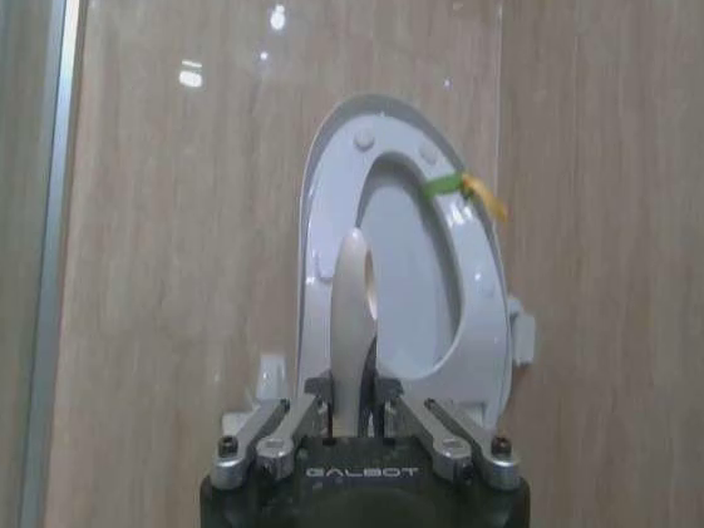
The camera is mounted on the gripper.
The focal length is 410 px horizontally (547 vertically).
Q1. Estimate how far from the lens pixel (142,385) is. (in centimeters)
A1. 81.7 cm

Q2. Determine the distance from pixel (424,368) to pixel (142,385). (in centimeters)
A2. 56.7 cm

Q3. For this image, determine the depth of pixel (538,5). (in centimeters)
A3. 111.3 cm

